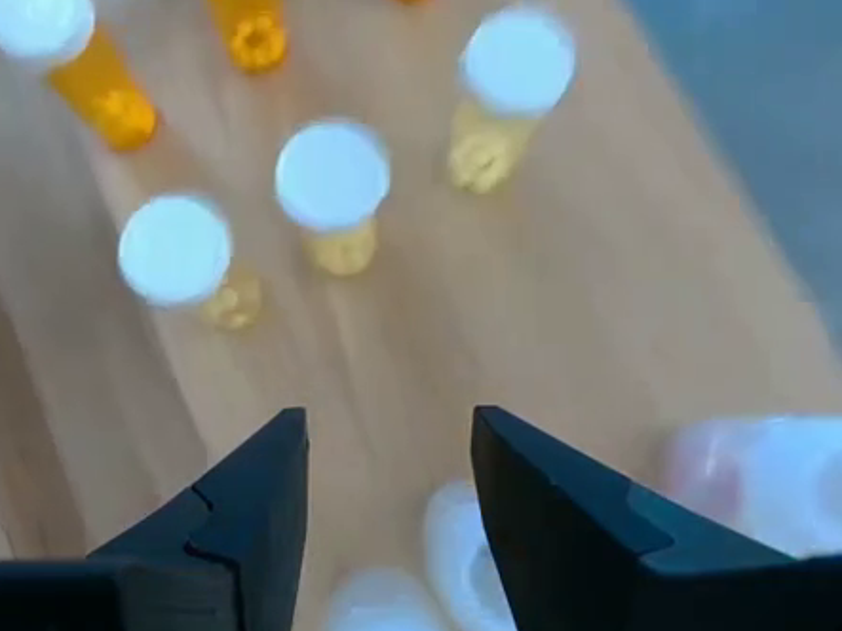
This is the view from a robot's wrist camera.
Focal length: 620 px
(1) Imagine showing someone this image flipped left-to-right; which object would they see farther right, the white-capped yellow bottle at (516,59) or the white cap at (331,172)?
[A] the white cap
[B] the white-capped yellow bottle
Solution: A
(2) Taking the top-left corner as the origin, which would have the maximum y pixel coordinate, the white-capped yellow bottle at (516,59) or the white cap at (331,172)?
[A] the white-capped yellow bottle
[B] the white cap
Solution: B
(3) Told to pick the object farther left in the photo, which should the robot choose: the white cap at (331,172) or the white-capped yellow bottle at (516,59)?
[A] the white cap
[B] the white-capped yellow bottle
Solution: A
